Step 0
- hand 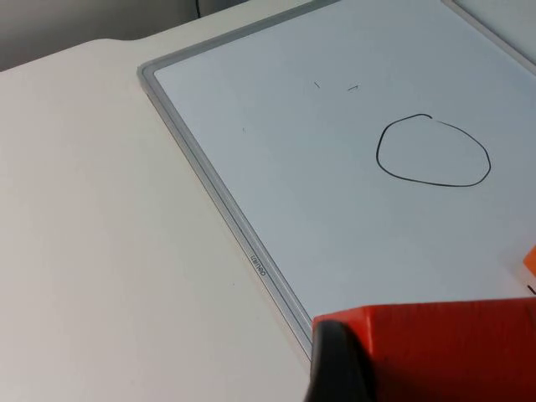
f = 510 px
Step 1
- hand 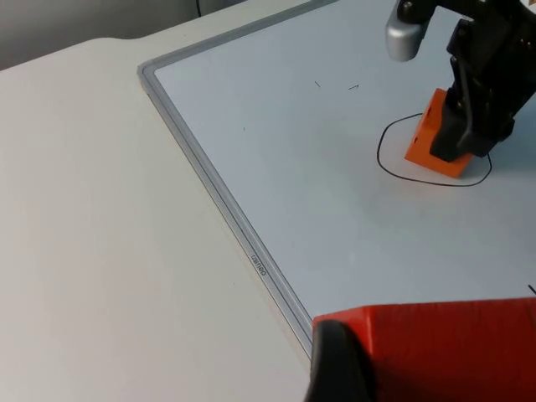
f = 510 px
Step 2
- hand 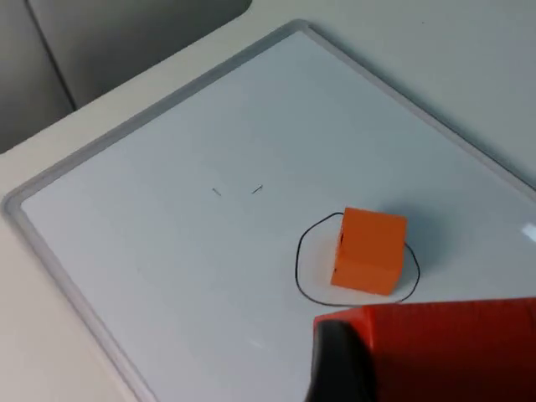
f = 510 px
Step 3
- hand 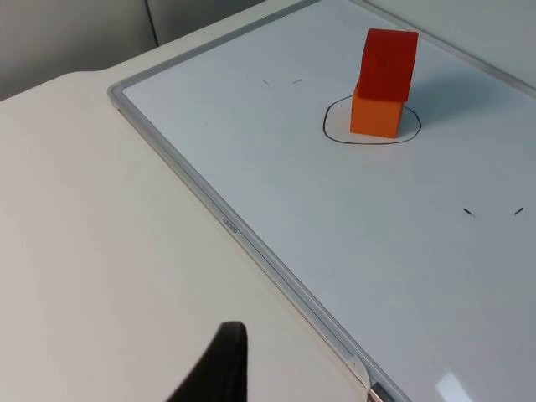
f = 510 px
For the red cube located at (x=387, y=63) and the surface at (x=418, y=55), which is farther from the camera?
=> surface at (x=418, y=55)
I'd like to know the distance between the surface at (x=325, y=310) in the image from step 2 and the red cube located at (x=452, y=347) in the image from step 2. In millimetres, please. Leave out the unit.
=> 323
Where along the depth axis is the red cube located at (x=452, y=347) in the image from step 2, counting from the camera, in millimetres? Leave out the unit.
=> 113
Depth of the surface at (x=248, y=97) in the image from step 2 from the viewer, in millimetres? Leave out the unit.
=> 562
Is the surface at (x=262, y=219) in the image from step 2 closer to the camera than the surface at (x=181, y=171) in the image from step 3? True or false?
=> True
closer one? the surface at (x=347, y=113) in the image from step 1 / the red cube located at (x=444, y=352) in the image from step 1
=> red cube located at (x=444, y=352) in the image from step 1
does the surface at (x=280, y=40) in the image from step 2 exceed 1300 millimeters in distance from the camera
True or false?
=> False
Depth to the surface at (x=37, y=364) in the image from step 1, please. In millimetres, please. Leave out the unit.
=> 403
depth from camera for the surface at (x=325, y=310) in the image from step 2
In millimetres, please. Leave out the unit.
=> 432
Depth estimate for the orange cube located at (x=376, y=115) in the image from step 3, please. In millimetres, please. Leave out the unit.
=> 539
